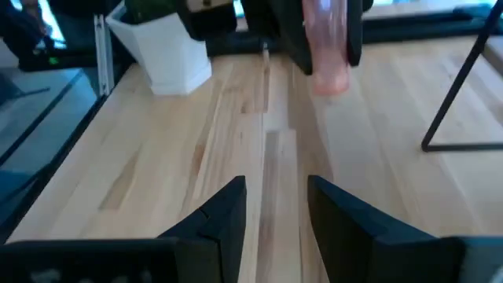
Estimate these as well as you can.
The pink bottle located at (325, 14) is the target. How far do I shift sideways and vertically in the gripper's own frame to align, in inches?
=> Move 1.0 inches to the right and 2.8 inches up.
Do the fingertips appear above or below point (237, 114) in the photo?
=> The fingertips appear below point (237, 114) in the photo.
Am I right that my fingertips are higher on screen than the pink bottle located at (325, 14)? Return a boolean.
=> False.
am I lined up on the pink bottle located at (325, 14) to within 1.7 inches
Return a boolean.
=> false
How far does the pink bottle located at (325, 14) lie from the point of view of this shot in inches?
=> Estimated at 5.3 inches.
